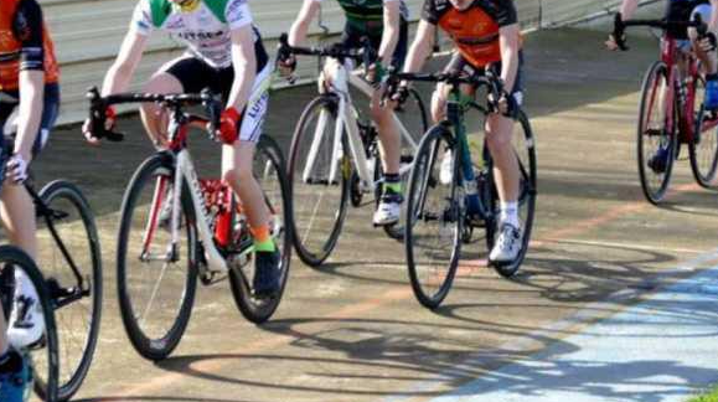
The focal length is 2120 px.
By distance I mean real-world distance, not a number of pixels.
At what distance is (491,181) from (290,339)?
6.24 ft

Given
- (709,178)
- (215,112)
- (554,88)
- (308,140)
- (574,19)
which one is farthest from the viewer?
(574,19)

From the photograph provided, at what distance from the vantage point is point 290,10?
19467mm

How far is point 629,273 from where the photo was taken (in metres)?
11.7

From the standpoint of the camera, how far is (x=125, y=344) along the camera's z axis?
9776 mm

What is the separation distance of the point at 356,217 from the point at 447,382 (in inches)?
160

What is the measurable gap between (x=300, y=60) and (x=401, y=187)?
708 cm

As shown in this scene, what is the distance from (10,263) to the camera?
7376 millimetres

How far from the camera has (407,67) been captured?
11786 millimetres

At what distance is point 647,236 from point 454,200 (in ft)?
7.89

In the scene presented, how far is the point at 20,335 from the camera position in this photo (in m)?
7.41

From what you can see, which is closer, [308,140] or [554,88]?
[308,140]

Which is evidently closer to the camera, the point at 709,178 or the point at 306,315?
the point at 306,315

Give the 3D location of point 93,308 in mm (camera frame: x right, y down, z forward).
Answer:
(-1098, 444, 8831)

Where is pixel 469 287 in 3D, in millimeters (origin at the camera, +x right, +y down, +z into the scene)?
(585, 457, 11245)

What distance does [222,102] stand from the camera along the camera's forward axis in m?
9.93

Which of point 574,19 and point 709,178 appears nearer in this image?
point 709,178

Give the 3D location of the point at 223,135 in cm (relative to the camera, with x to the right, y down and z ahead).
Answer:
(-59, -29, 934)

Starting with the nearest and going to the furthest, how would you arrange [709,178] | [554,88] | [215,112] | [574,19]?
[215,112] → [709,178] → [554,88] → [574,19]

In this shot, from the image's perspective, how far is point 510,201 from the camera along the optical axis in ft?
37.1

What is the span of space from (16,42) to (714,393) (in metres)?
3.23

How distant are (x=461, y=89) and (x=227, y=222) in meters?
2.14

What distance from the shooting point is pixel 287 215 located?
10.5 meters
